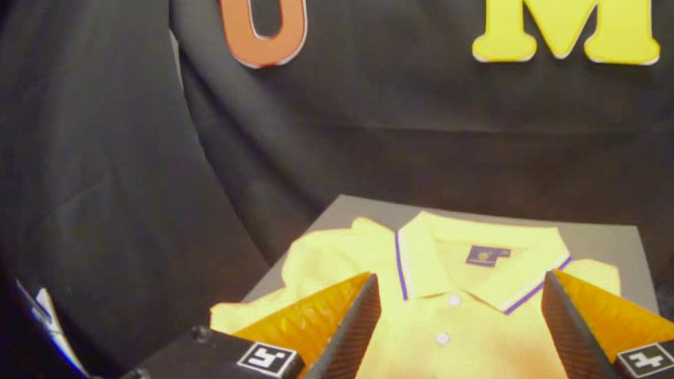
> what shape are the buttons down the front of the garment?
round
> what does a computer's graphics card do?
it handles drawing images and video so they can be shown on the screen.
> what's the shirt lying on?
a grey flat surface
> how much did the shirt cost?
i can't tell what it cost from the photo.
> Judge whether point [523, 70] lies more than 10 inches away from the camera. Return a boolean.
true
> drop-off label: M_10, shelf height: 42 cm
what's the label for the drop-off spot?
M_10
